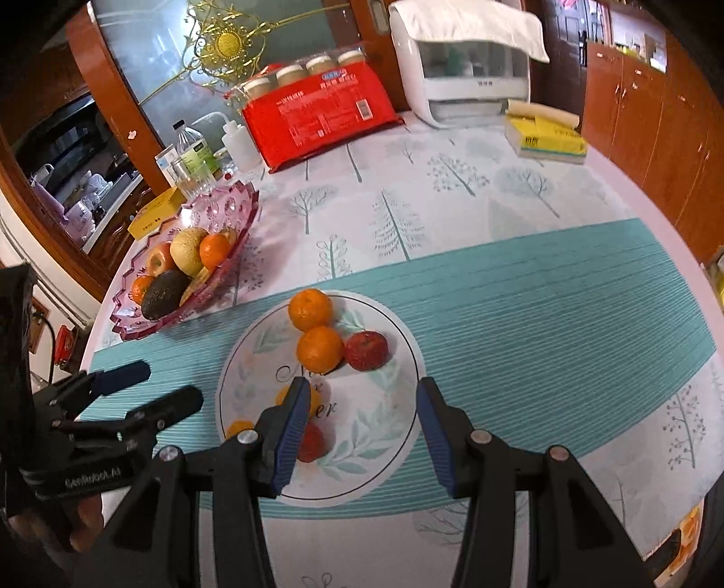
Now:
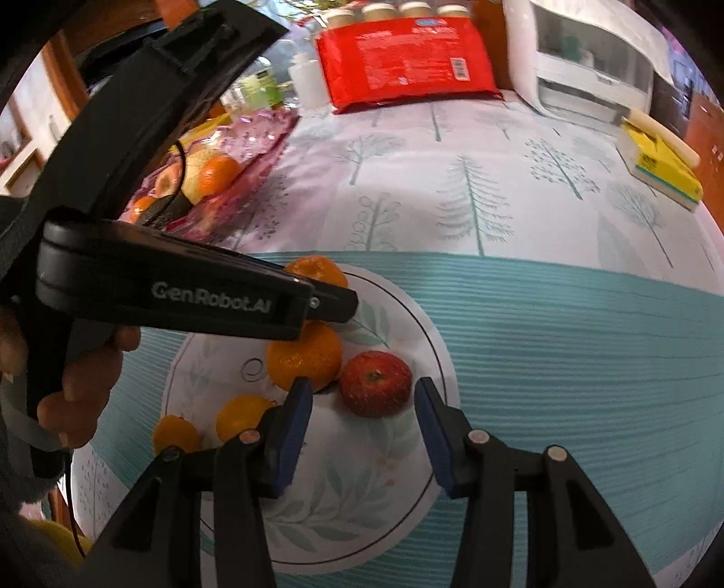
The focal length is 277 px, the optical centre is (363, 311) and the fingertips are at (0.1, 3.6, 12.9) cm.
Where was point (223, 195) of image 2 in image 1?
[223, 264]
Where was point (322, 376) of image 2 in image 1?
[333, 358]
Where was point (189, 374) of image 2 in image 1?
[233, 394]
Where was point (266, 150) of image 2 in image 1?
[245, 224]
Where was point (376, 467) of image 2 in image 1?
[383, 399]
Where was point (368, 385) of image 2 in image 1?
[363, 348]
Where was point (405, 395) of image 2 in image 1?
[386, 349]
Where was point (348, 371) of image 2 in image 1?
[349, 345]
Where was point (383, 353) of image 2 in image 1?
[366, 331]
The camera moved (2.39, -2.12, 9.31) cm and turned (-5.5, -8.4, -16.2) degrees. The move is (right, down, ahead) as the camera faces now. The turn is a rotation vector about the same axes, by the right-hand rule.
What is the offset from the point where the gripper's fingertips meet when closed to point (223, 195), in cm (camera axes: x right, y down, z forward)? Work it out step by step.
Same point in image 1: (223, 264)
Lens distortion: too large to triangulate
Depth: about 16.6 cm
Right of the camera: about -9.9 cm
Down from the camera: about -8.2 cm
From the fingertips = (right, down, depth) - fingertips = (-9.9, -8.2, 16.6) - (0.1, 3.6, 12.9) = (-10.0, -11.8, 3.7) cm
Would closing now pinch that exact spot? no
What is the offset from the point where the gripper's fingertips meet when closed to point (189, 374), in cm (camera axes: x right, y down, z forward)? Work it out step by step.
Same point in image 1: (233, 394)
Lens distortion: too large to triangulate
Depth: about 17.2 cm
Right of the camera: about -12.9 cm
Down from the camera: about 4.7 cm
From the fingertips = (right, down, depth) - fingertips = (-12.9, 4.7, 17.2) - (0.1, 3.6, 12.9) = (-13.0, 1.1, 4.3) cm
Would closing now pinch that exact spot? no
